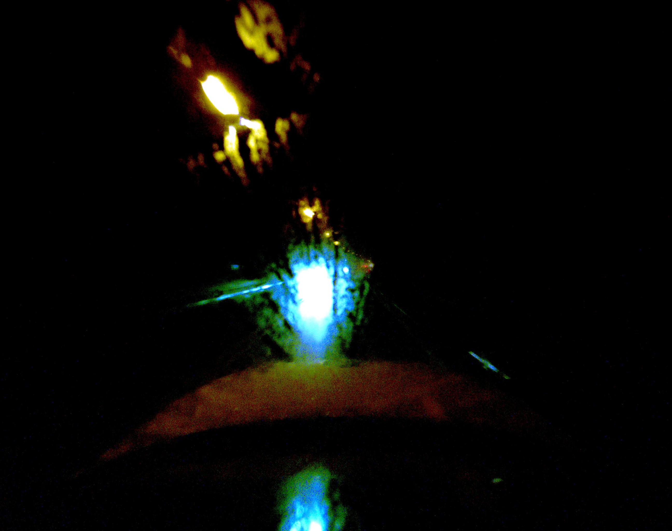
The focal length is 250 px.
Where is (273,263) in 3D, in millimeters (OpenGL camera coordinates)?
(-6404, 87, -24032)

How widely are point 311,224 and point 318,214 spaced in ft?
9.43

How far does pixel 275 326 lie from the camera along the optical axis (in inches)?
258

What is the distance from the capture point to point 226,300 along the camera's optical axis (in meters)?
11.4

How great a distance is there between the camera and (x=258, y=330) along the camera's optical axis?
5989 mm

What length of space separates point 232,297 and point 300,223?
9.83 m

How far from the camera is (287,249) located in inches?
1119

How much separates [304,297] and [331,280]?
13.7m

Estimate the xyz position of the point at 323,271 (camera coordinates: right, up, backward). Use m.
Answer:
(-1.70, -0.76, -25.34)

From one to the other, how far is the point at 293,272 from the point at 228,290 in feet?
52.5

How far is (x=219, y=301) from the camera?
10.9 meters

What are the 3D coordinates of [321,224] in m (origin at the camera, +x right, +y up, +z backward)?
(-1.61, 3.28, -21.03)

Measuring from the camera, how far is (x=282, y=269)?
26709 millimetres

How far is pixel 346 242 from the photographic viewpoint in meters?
40.1

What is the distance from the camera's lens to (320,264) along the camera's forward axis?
25.3 meters

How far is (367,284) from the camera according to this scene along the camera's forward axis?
66.5 ft
